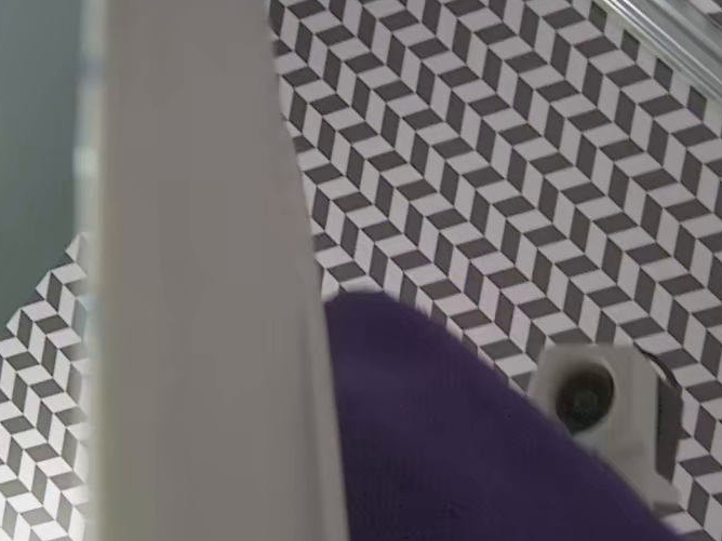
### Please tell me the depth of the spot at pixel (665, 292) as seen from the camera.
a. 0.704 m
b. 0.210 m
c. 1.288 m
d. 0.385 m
a

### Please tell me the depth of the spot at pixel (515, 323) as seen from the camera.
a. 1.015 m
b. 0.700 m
b

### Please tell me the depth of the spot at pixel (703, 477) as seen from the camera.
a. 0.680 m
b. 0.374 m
a

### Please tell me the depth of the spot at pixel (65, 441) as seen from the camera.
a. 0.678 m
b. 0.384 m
a

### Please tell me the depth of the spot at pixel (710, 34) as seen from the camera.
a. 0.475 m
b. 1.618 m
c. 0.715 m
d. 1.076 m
c

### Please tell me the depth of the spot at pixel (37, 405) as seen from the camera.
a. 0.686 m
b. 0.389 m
a

